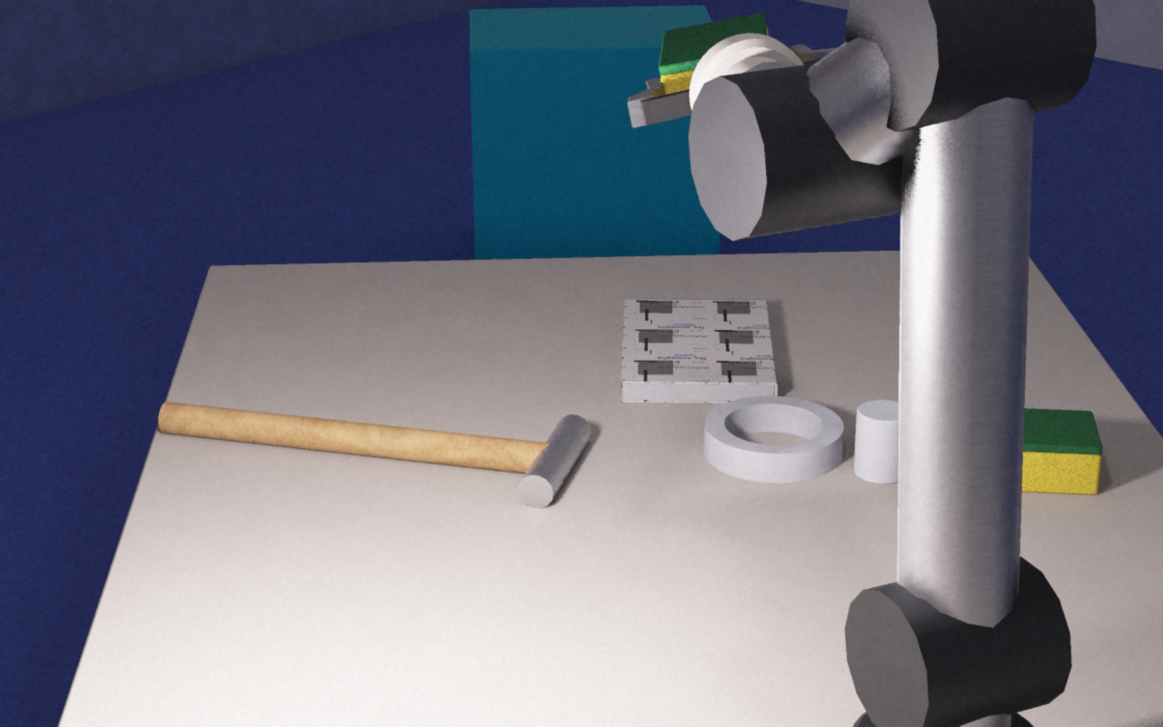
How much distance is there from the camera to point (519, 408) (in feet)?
5.48

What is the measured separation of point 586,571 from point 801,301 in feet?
1.79

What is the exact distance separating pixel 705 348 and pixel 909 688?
26.23 inches

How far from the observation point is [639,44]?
11.500ft

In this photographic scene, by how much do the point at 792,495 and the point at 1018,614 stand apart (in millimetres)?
422

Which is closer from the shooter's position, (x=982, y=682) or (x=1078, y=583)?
(x=982, y=682)

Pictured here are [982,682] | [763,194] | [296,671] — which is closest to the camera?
[763,194]

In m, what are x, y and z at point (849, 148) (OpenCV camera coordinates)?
(0.135, -0.108, 1.040)

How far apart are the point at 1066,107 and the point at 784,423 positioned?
3.22 m

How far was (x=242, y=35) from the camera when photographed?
5.01m

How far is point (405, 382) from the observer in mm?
1721

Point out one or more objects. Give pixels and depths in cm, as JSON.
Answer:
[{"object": "book", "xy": [696, 351], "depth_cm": 173.2}]

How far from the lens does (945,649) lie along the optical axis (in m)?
1.09

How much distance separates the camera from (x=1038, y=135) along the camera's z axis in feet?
14.58

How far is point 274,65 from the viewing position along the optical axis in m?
5.01

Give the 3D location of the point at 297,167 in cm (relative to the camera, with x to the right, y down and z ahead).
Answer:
(-58.5, -40.3, 426.0)

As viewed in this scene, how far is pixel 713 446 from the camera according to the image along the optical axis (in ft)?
5.13

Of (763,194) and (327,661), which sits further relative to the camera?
(327,661)
